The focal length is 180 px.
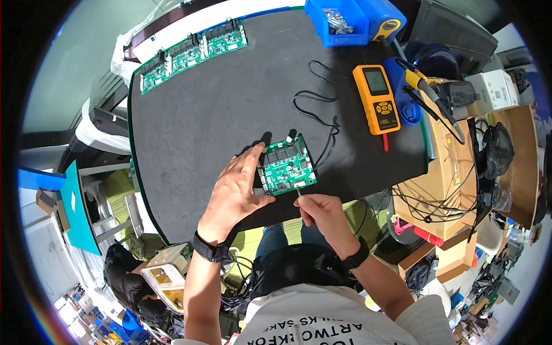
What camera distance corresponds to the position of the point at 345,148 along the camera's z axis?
1.077 feet

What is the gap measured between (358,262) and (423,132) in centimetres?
33.6

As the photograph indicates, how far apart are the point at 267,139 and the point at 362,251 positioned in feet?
0.866

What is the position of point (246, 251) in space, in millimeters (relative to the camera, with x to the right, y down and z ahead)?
(-312, 567, 1199)

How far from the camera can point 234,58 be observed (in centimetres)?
29.3

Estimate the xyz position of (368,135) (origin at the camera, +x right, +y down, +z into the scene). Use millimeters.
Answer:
(161, -80, 324)

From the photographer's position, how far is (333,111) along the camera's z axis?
0.317 m

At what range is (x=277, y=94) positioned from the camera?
0.308 m

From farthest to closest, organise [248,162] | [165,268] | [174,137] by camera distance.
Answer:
[165,268], [174,137], [248,162]

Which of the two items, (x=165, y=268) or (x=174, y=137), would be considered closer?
(x=174, y=137)

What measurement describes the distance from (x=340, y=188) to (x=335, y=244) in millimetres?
116

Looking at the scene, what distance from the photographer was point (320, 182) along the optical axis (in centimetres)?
33.9

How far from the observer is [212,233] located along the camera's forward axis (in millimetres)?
220

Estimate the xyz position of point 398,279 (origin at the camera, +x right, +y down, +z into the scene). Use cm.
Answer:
(20.3, 19.4, 23.8)

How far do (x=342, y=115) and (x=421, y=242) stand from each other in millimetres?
973

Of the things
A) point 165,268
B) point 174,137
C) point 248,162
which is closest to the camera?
point 248,162

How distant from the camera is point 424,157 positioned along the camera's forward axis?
0.332m

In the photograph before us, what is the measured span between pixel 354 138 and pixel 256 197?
216 mm

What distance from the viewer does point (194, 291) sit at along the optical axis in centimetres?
20.6

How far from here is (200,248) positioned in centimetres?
21.2

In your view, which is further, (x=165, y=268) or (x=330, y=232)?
(x=165, y=268)

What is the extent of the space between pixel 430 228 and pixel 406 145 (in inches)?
16.03

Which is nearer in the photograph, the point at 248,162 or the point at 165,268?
the point at 248,162
